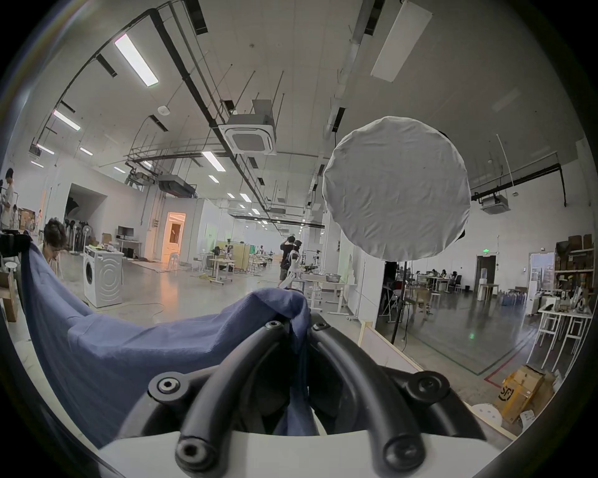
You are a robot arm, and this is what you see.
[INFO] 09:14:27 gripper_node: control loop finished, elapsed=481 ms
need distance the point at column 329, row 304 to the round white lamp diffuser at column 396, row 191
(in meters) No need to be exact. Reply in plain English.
Roughly 4.1 meters in a straight line.
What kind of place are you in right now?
A large indoor workshop or lab
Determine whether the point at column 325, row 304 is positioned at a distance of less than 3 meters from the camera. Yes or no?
No.
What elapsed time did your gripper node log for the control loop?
481 ms
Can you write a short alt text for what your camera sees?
A fisheye view of black gripper fingers holding a blue cloth in a big, bright workspace.
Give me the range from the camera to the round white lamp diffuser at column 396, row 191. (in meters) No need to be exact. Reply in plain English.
Close to 0.8 meters.
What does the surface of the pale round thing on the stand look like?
It's plain pale fabric with wrinkles and creases, especially around its edge.
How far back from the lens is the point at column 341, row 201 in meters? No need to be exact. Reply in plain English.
I'd estimate 1.0 meters.
